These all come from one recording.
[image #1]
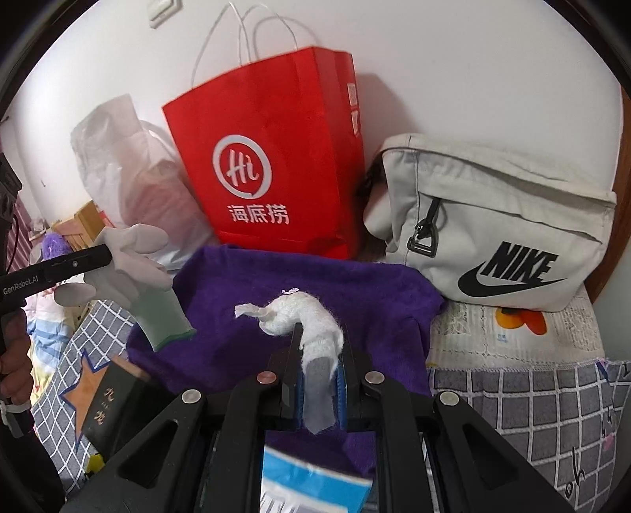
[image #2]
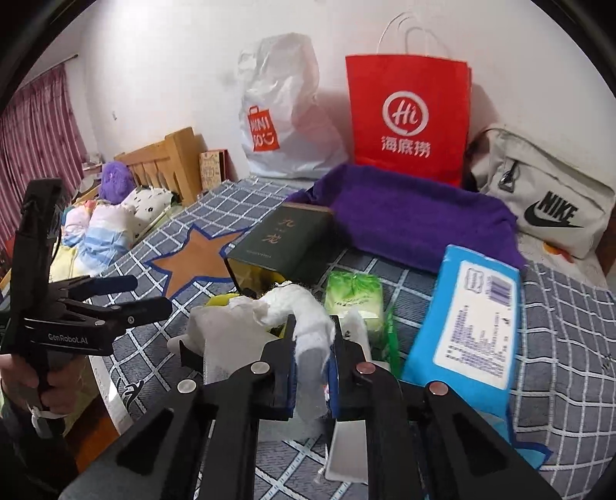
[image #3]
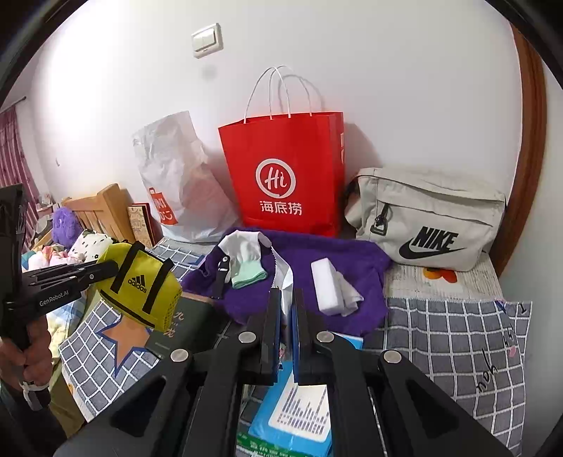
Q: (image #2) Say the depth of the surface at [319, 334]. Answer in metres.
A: 0.096 m
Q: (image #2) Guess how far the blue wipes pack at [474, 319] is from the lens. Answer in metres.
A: 0.150 m
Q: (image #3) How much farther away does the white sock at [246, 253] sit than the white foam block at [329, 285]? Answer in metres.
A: 0.134 m
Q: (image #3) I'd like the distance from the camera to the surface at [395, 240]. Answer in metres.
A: 0.374 m
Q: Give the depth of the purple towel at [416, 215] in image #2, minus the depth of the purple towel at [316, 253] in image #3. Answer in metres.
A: -0.091 m
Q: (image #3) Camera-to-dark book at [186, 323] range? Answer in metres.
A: 0.278 m
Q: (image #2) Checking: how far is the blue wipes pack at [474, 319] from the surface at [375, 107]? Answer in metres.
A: 0.396 m
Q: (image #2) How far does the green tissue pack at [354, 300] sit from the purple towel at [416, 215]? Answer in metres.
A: 0.214 m
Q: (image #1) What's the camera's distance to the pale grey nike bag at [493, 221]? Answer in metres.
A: 0.188 m
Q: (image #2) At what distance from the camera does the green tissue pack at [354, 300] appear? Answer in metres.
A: 0.228 m
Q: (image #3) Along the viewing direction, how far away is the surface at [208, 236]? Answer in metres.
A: 0.505 m
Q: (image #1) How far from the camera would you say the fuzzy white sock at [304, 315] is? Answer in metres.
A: 0.115 m
